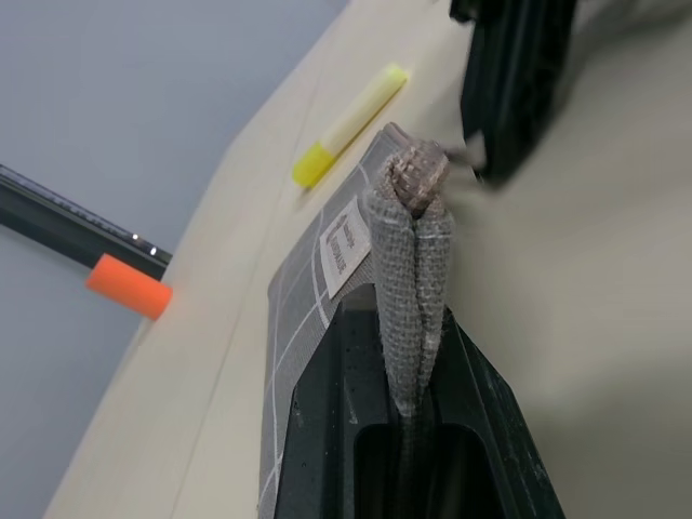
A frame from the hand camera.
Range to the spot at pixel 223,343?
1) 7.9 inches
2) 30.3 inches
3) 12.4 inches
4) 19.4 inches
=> 3
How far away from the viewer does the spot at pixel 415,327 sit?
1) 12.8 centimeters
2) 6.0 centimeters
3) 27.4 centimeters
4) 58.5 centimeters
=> 2
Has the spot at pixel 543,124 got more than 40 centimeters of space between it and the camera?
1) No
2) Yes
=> 1
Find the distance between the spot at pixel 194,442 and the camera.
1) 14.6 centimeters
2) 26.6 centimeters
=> 2
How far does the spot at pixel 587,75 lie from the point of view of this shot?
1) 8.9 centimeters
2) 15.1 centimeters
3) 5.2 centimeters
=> 2
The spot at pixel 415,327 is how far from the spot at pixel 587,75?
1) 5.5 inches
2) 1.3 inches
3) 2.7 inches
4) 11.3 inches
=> 1
